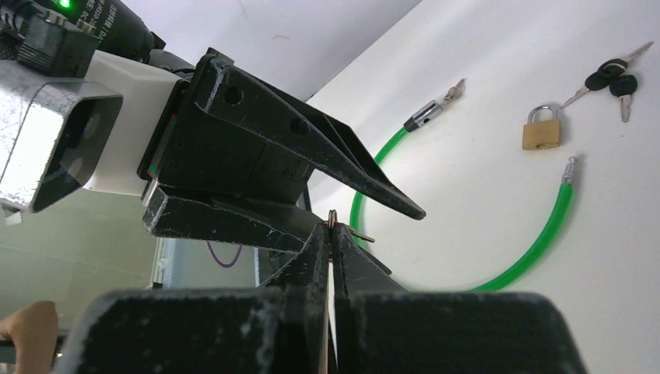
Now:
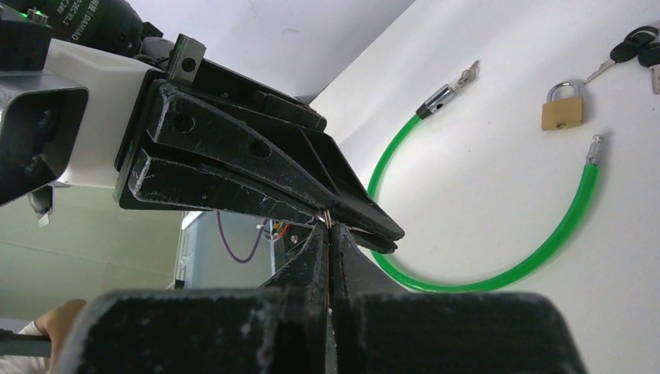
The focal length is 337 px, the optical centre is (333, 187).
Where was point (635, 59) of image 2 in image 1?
[607, 88]
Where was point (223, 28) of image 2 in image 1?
[213, 30]
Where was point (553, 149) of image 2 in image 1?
[532, 168]
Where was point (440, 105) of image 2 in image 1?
[427, 119]
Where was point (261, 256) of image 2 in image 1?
[244, 261]
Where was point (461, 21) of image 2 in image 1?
[449, 39]
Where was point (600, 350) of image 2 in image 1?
hidden
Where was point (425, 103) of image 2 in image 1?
[412, 117]
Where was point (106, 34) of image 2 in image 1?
[120, 48]
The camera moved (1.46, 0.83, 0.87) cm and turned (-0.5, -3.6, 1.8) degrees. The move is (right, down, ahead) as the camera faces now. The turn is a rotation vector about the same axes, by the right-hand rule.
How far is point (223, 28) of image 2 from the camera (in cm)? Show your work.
In image 1: (213, 30)
Lens distortion: small
Corrected for the turn = (213, 30) rotated by (0.5, 3.6, -1.8) degrees = (231, 33)
Disparity in x = 231 − 223 = 8 px, too small to triangulate
Estimated depth ≈ 68.7 cm
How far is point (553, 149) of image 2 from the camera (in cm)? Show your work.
In image 1: (532, 168)
Lens distortion: small
Corrected for the turn = (532, 168) rotated by (0.5, 3.6, -1.8) degrees = (561, 157)
Disparity in x = 561 − 553 = 8 px, too small to triangulate
Estimated depth ≈ 35.6 cm
